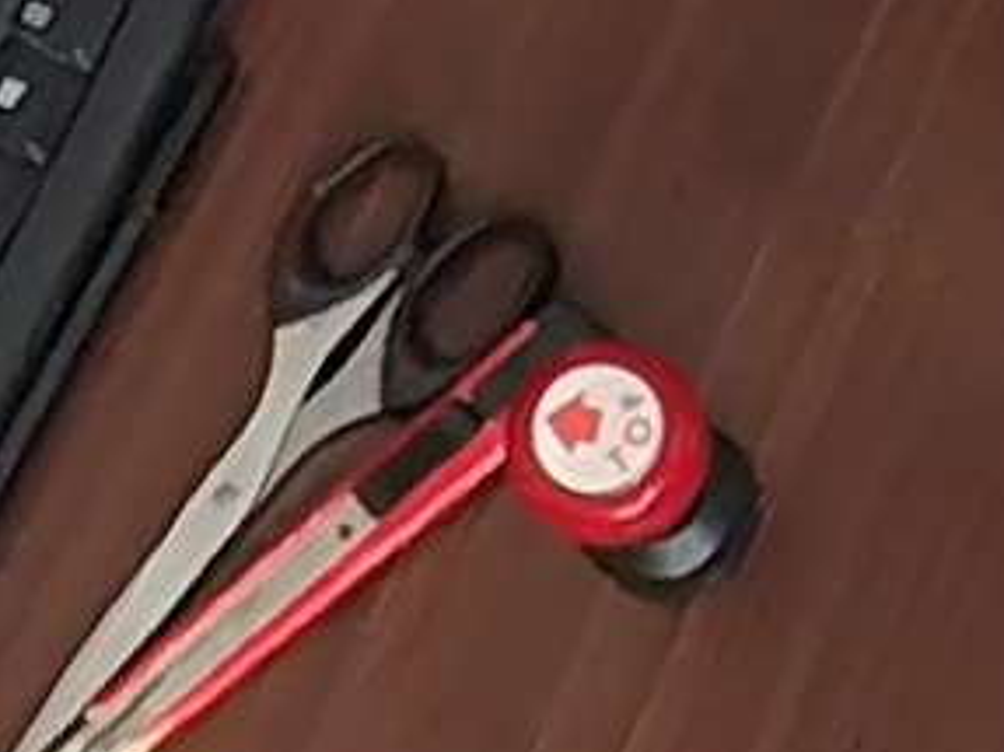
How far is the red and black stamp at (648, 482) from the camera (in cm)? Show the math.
Opposite edges: (539, 370), (732, 563)
Actual size ≈ 5.2 cm
Size in the image = √((732 - 539)² + (563 - 370)²) = 273 px
Focal length ≈ 2030 px
Depth = focal length × actual size / size in the image = 2030 × 5.2 / 273 = 38.7 cm
